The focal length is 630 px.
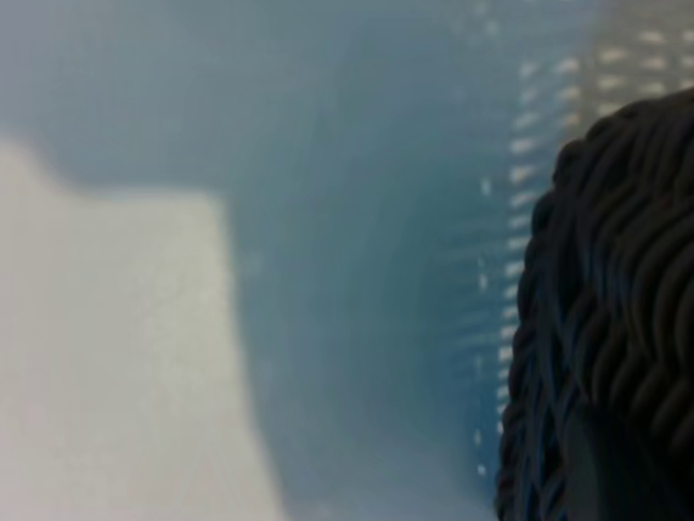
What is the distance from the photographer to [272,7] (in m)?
0.124

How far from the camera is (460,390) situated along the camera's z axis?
179 mm

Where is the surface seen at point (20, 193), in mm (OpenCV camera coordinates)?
(-62, -13, 123)

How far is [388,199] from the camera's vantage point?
5.85 inches

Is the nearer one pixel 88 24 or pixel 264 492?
pixel 88 24

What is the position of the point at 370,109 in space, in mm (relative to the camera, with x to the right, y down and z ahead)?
(5, -33, 139)

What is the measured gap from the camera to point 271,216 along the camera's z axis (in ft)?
0.466

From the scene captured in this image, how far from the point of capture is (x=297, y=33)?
12.7 cm

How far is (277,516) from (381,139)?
0.110 m

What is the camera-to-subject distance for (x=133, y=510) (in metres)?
0.163

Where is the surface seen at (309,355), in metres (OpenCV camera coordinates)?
(-0.009, 0.024, 0.160)

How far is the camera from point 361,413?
17.4 cm

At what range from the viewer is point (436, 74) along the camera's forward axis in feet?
0.463

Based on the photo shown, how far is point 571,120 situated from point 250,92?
80 mm

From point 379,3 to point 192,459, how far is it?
11.7 centimetres

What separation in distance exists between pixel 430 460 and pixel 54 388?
105mm

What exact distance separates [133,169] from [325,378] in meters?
0.072

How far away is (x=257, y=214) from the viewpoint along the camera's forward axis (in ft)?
0.463

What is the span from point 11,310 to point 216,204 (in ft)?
0.151
